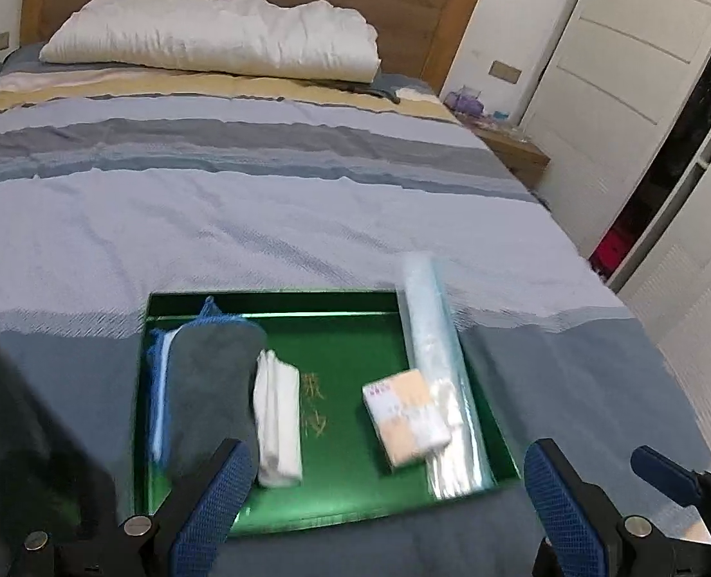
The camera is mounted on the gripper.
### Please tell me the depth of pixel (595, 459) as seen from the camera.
It's 34.9 cm away.

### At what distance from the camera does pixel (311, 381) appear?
Roughly 35.0 cm.

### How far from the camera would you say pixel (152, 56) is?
The camera is 86.2 cm from pixel (152, 56).

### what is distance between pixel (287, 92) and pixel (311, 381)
Roughly 84.0 cm in a straight line.

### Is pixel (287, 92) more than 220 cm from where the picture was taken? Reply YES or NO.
NO

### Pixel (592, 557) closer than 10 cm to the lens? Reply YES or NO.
YES

